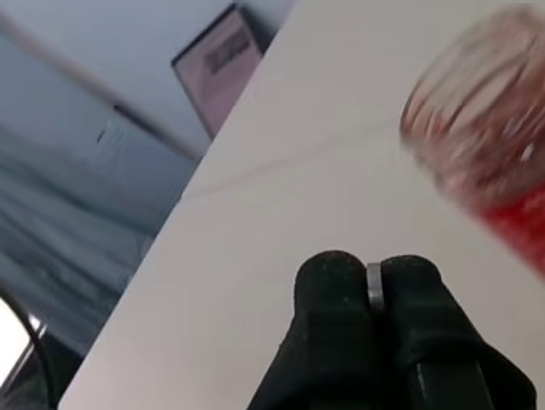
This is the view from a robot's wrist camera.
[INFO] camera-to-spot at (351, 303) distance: 8.3 cm
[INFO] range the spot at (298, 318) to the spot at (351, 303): 0.8 cm
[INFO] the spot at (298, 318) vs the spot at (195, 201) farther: the spot at (195, 201)
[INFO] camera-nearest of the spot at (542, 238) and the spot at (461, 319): the spot at (461, 319)
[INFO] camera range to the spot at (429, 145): 20.7 cm
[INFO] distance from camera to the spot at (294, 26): 86.3 cm
